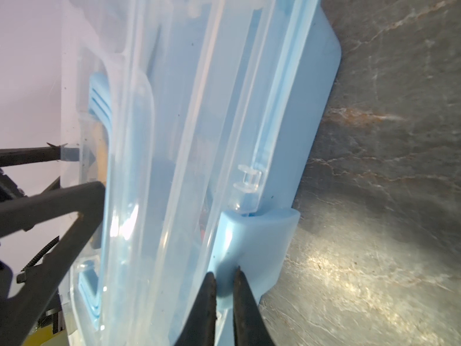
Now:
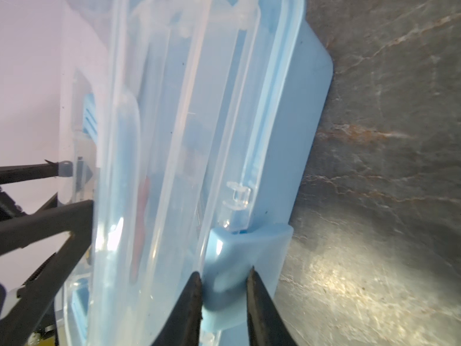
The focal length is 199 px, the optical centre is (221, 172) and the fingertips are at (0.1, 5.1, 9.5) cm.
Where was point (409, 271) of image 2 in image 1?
[398, 244]
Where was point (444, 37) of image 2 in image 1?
[439, 21]
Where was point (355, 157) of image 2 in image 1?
[351, 139]
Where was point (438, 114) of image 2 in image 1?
[430, 96]
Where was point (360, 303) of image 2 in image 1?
[352, 277]
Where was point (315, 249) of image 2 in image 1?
[311, 228]
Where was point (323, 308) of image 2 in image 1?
[317, 283]
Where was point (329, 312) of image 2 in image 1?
[323, 286]
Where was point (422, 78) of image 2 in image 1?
[417, 62]
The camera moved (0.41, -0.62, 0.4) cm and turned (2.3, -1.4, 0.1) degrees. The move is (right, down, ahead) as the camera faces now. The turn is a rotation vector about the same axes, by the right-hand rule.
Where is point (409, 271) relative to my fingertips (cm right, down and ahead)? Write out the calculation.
Same point in image 1: (398, 244)
Lens distortion: small, but non-square pixels can throw off triangulation
Estimated depth ≈ 10.7 cm
Right of the camera ≈ 10.2 cm
Down from the camera ≈ 5.0 cm
Offset = (right, down, depth) − fingertips = (10.2, 5.0, 10.7) − (0.1, 5.1, 9.5) = (10.1, -0.1, 1.2) cm
Would the fingertips close on that exact spot? no
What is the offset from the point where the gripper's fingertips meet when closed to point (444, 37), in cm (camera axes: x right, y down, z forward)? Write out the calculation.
Same point in image 1: (439, 21)
Lens distortion: small
Without the rotation = (439, 21) rotated by (-2.3, 1.4, -0.1) degrees = (443, 29)
Parallax in y = 29 − 37 = -8 px, too small to triangulate
Estimated depth ≈ 9.7 cm
Right of the camera ≈ 11.0 cm
Down from the camera ≈ -6.2 cm
Offset = (right, down, depth) − fingertips = (11.0, -6.2, 9.7) − (0.1, 5.1, 9.5) = (10.9, -11.3, 0.2) cm
Would the fingertips close on that exact spot? no
